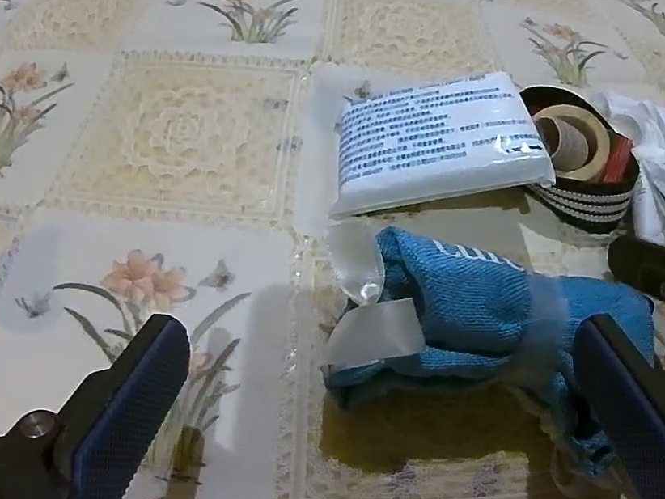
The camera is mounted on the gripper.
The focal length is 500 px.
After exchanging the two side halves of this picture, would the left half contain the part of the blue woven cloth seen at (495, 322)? Yes
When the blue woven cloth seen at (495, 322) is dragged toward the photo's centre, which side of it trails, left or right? Right
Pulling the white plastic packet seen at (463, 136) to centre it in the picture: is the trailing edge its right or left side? Right
